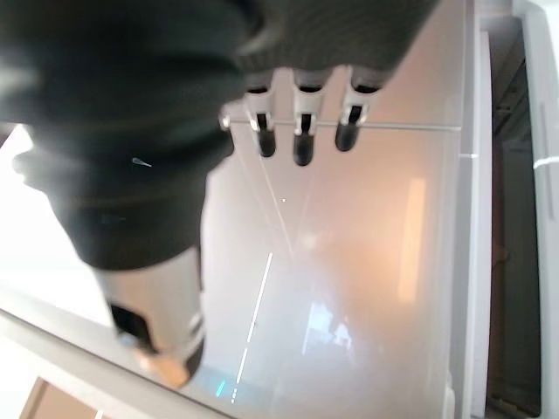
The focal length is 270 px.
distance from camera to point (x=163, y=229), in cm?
7.4 centimetres.
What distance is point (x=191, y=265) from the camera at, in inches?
3.4 inches.
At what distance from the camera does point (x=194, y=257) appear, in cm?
8.5 centimetres.
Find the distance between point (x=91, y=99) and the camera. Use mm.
52 millimetres.
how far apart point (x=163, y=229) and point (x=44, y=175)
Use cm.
2.8 centimetres.
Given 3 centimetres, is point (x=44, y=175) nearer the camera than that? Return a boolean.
False
